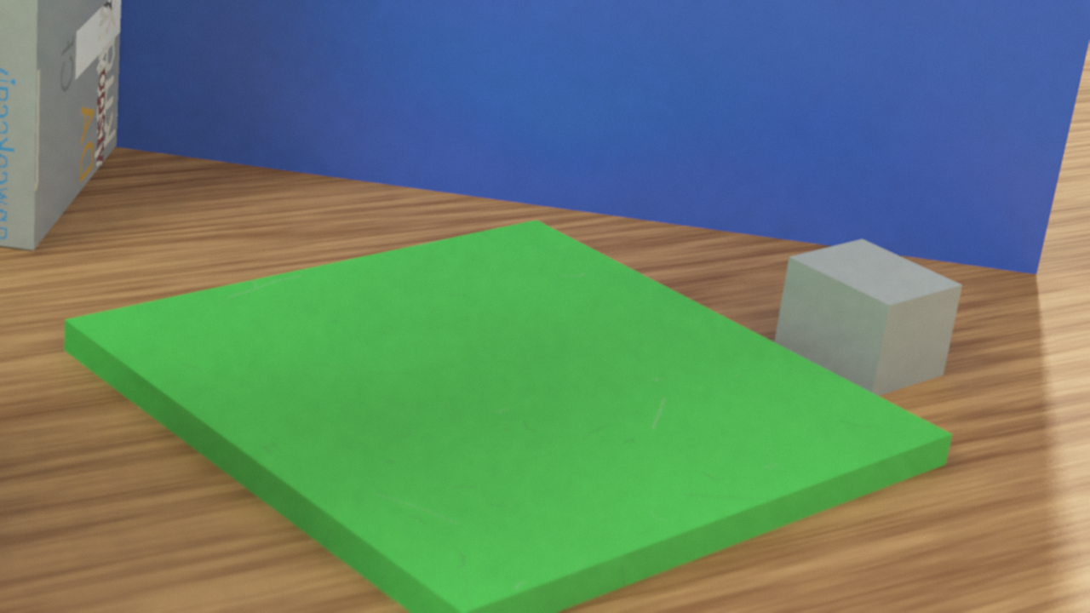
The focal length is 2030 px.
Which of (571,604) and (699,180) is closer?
(571,604)

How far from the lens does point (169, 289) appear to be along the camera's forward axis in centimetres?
36.6

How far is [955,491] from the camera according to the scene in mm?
328

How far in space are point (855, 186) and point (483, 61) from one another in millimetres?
81

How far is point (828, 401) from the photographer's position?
0.341 metres

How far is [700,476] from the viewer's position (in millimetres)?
311

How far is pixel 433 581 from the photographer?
274mm

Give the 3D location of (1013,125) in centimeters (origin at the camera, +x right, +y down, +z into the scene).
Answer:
(9.5, -3.7, 41.1)

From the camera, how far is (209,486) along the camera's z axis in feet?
0.992

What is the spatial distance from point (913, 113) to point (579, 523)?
155mm

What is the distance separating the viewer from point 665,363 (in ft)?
1.141

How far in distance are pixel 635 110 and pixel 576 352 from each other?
0.280 ft

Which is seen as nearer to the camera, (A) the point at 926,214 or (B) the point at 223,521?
(B) the point at 223,521

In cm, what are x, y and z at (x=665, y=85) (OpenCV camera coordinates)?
(2.5, -4.5, 41.4)

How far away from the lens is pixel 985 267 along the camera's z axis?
0.424m

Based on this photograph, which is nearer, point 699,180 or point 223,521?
point 223,521

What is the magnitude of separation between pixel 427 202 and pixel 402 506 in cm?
13.9
